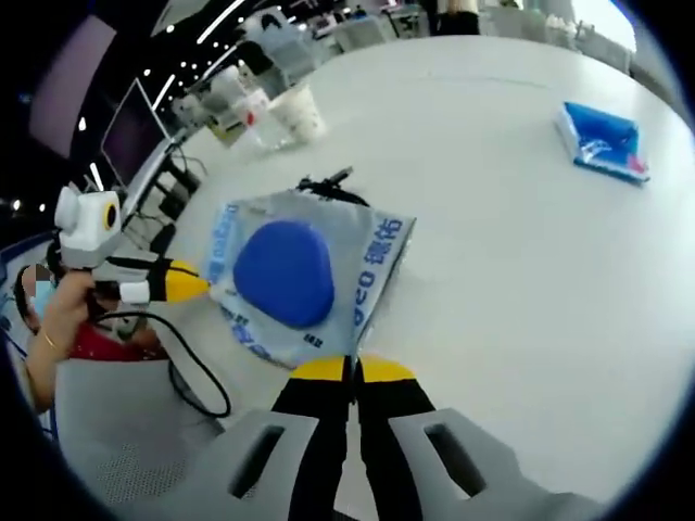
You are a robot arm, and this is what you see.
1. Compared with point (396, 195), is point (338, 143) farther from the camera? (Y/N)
Y
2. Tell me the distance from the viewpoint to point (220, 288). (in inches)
About 7.9 in from the camera.
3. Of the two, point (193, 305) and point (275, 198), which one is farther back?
That's point (193, 305).
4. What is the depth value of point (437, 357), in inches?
That's 4.8 in.
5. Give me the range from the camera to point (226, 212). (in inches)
8.5 in, roughly.
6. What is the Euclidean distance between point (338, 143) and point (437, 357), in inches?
roughly 10.8 in
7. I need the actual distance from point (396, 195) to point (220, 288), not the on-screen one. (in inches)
The distance is about 7.4 in.
